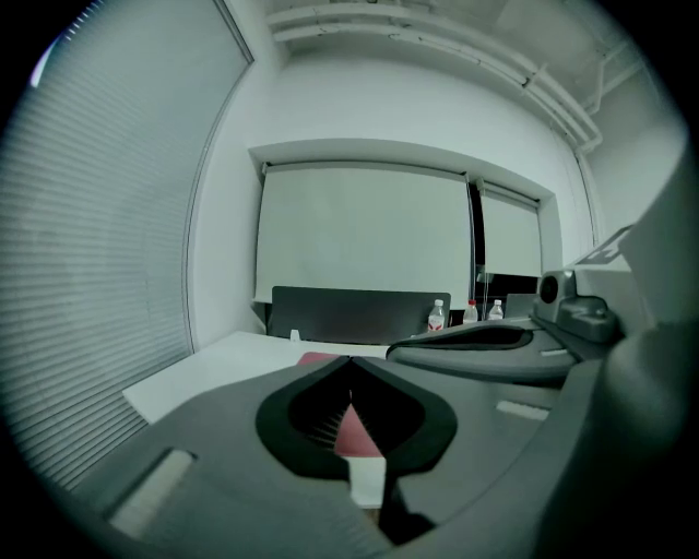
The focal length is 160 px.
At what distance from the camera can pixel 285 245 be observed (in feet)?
2.909

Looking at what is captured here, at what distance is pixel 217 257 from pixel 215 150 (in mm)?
498

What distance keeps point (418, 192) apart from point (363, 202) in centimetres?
33.6

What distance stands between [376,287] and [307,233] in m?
0.483

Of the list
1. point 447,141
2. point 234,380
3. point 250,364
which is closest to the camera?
point 234,380

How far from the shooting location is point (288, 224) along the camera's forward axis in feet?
2.893

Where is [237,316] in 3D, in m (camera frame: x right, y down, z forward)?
(-0.609, 0.213, 0.786)

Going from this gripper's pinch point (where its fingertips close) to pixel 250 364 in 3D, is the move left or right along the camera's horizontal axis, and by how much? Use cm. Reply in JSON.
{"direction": "left", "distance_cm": 36.0}

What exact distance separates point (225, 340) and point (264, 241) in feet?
1.865

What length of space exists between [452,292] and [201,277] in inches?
49.67

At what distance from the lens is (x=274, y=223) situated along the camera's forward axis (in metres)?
0.884

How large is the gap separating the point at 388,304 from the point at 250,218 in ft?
2.950

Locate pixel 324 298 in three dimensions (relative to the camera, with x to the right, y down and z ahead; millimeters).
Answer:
(-105, 92, 698)

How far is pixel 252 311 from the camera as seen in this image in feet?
3.050

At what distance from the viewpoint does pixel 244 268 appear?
84.0 cm

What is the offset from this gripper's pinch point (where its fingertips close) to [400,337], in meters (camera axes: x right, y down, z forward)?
(0.219, 0.219, 0.585)

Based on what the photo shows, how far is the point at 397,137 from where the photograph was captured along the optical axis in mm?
700

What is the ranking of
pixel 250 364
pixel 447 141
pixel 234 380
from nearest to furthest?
1. pixel 234 380
2. pixel 250 364
3. pixel 447 141

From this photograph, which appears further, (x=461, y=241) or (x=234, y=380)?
(x=461, y=241)

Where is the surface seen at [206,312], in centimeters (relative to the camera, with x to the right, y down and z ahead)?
(-61.7, 15.5, 57.6)

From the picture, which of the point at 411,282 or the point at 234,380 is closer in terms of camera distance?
the point at 234,380

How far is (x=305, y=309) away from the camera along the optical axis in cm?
70.6

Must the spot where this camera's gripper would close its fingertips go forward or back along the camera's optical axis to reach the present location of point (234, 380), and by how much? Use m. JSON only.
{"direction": "forward", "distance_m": 0.287}

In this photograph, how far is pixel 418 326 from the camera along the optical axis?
2.254ft

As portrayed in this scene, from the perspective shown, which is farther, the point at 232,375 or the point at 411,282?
the point at 411,282

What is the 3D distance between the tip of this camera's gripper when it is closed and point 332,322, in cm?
61.8

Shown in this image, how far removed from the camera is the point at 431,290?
34.45 inches
